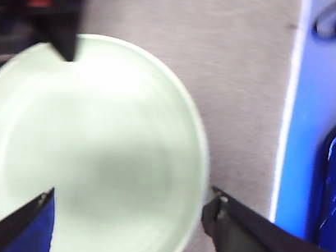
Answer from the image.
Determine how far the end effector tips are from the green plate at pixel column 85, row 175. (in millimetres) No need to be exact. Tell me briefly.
186 mm from the fingertips.
